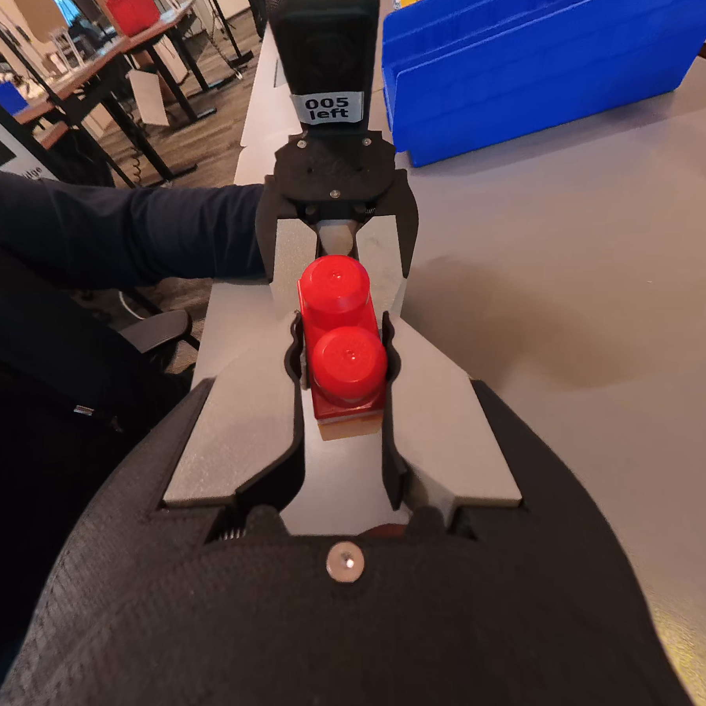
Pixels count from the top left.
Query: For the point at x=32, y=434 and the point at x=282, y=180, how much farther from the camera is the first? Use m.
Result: 0.097
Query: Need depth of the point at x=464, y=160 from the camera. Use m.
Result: 0.364
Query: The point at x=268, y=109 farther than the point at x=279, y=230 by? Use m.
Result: 0.465
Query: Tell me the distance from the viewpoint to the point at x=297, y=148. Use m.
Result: 0.193
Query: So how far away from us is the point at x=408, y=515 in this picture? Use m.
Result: 0.196
